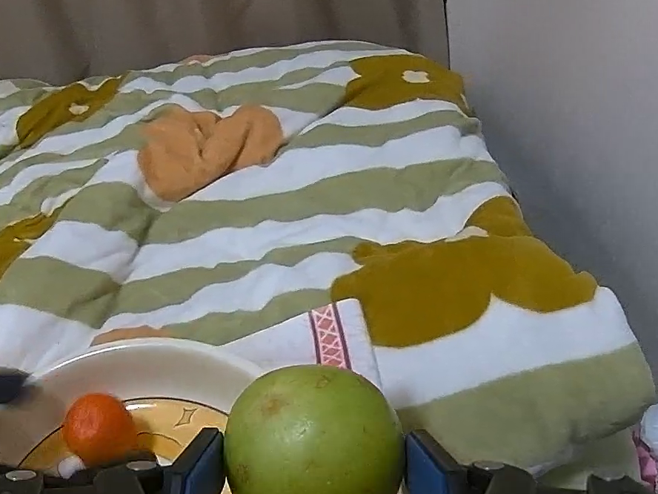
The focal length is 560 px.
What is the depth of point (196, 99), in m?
0.939
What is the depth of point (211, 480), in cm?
12.3
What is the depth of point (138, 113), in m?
0.912
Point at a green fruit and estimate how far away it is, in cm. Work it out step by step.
Pixel: (313, 440)
Opposite edges: (224, 455), (403, 455)
Size in pixels = 403 − 224 = 179 px
Real size ≈ 4.4 cm
Depth = focal length × real size / size in pixels = 560 × 4.4 / 179 = 13.8 cm
